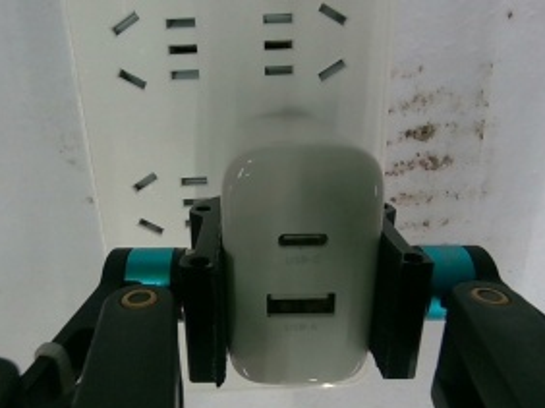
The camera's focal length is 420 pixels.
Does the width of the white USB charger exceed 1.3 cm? yes
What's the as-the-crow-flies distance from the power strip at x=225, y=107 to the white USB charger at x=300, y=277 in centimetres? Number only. 5.5
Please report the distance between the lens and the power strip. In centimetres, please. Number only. 11.5
